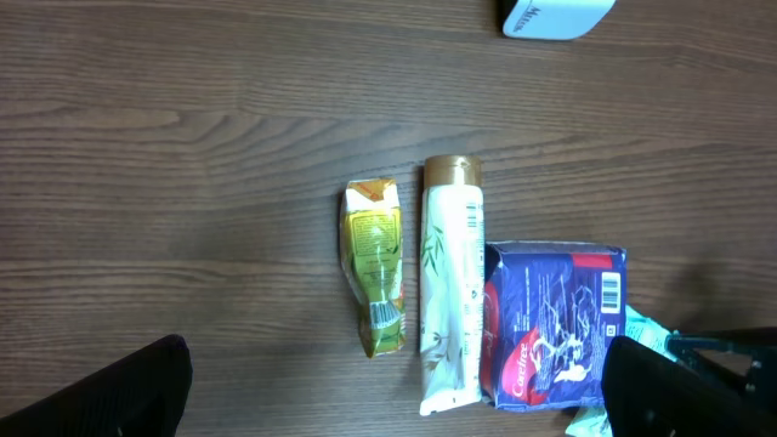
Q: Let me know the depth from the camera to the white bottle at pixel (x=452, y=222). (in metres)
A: 0.308 m
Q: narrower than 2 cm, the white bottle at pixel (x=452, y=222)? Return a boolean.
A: False
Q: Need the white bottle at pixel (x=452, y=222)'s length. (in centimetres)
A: 19.8 cm
